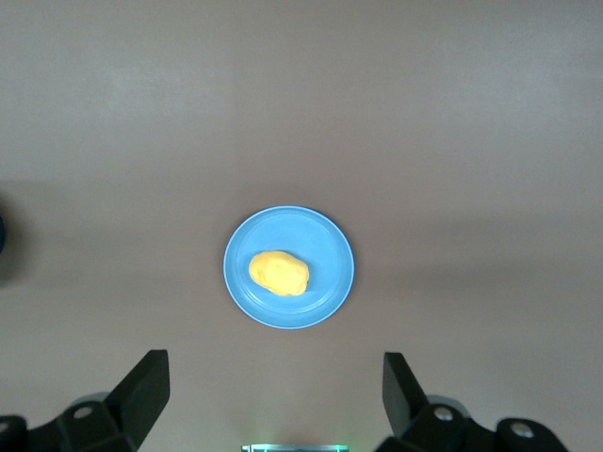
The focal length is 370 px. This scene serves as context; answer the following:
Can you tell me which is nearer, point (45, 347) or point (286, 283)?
point (286, 283)

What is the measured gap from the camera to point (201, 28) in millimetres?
500

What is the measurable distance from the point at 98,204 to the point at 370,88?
1.460 ft

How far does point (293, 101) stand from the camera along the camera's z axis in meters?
0.52

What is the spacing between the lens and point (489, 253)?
0.56m

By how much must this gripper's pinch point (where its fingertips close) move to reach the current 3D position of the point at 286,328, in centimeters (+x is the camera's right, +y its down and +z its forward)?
(-1.6, 10.0, 41.3)

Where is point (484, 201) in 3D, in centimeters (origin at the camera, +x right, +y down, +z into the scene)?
(27.0, -4.0, 54.2)

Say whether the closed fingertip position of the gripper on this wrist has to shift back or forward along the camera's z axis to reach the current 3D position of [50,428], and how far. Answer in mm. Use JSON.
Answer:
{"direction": "back", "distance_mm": 59}

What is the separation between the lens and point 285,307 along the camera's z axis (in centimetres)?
57.9

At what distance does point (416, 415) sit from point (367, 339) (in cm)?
51.0

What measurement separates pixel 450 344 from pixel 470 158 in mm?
299

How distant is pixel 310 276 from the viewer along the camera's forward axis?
568 mm

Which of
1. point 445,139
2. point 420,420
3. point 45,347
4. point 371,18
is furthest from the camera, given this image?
point 45,347

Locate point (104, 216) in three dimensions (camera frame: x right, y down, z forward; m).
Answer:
(-0.311, -0.018, 0.564)

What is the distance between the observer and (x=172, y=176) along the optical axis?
547 mm

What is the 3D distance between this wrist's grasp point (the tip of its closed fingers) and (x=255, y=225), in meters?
0.40

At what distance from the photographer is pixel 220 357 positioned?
2.009 feet

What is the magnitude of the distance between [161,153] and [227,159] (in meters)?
0.10

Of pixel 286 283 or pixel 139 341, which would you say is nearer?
pixel 286 283

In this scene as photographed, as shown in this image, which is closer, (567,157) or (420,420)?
(420,420)

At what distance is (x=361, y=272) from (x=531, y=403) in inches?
14.90

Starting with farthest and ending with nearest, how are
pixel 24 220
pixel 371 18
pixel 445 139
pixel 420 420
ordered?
pixel 24 220
pixel 445 139
pixel 371 18
pixel 420 420

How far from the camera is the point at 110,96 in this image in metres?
0.52

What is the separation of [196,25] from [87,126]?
0.22 m

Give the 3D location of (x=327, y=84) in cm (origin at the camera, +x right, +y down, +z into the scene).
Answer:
(3.3, -20.2, 51.2)

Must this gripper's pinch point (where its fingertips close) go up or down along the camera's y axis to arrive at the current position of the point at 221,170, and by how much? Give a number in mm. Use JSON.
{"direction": "up", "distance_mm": 144}

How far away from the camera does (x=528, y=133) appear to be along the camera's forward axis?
1.706 feet
